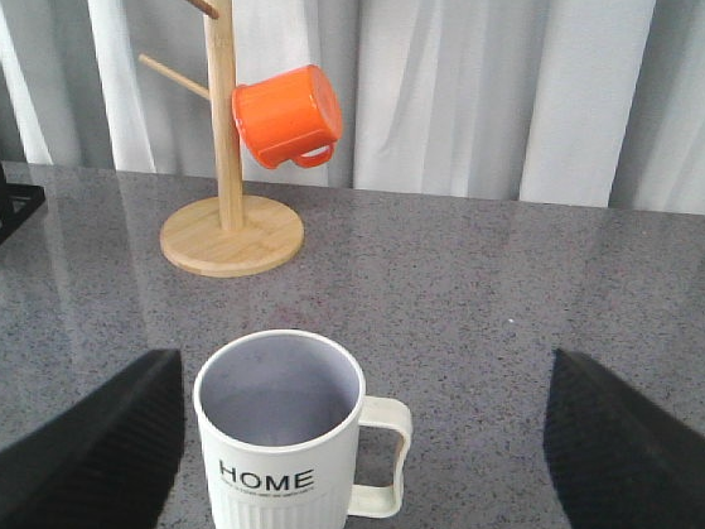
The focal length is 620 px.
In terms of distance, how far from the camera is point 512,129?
0.660 meters

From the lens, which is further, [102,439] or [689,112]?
[689,112]

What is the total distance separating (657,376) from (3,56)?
2.218 ft

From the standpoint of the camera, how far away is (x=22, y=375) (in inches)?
17.41

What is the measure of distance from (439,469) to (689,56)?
0.461 m

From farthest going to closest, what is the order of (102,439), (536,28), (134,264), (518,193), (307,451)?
1. (518,193)
2. (536,28)
3. (134,264)
4. (307,451)
5. (102,439)

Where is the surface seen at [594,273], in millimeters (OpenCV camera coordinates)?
(223, 8, 570)

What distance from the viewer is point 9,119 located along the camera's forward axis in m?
0.703

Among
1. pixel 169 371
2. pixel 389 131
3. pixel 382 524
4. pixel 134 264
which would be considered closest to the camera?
pixel 169 371

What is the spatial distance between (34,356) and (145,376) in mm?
411

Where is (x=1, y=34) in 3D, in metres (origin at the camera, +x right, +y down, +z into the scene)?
(-0.348, -0.228, 0.622)

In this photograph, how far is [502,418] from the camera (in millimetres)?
424

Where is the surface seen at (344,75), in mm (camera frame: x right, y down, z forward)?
(-8, -197, 643)

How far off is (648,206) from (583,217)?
0.085m

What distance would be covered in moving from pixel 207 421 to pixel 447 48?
0.437m

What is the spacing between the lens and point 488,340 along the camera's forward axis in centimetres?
48.9

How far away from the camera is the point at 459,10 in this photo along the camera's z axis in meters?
0.571

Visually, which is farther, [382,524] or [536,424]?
[536,424]

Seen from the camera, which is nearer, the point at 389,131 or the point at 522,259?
the point at 522,259

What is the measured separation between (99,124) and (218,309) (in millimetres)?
334

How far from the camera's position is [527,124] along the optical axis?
2.138 feet

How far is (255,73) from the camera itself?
2.065ft

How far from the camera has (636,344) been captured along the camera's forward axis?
1.614ft
